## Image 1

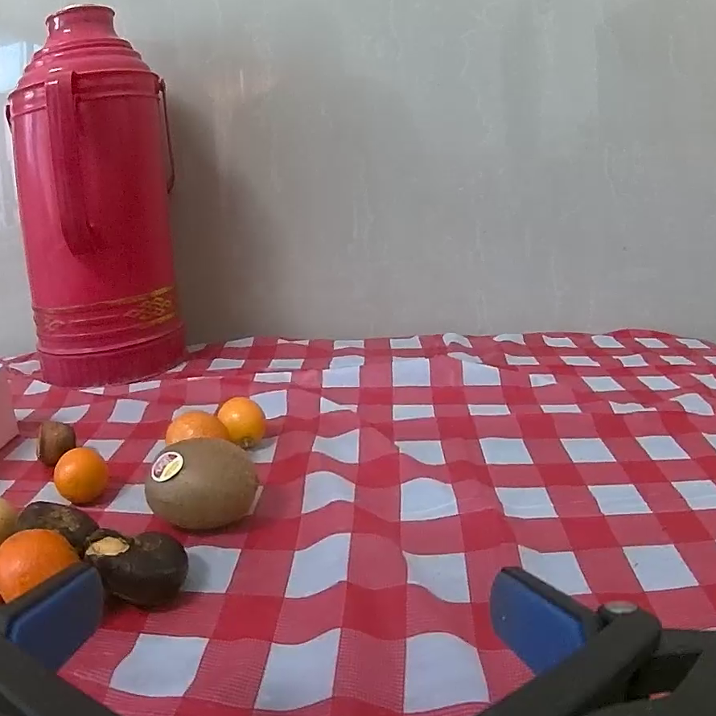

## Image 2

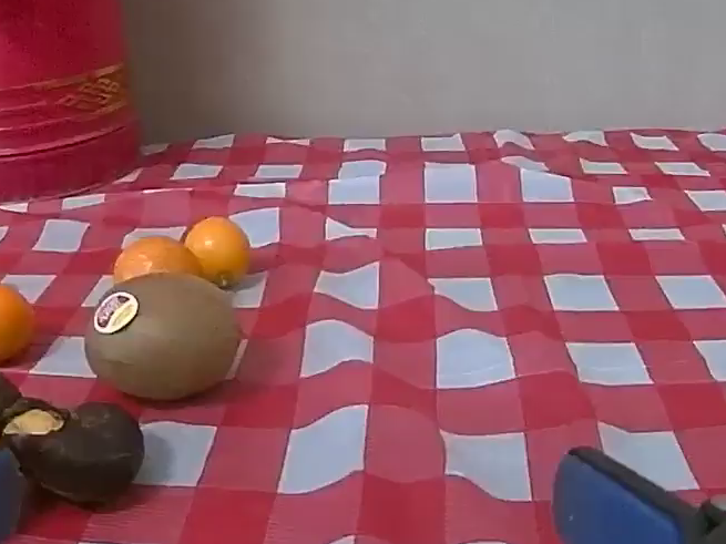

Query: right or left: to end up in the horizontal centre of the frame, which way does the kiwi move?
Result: right
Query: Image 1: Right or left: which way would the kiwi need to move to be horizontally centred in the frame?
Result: right
